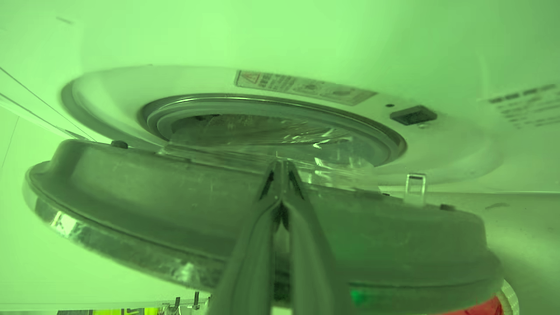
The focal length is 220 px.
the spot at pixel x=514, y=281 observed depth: 393 millimetres
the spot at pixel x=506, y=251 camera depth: 413 millimetres
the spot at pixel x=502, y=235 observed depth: 423 millimetres
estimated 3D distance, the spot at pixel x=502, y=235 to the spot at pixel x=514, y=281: 88 millimetres
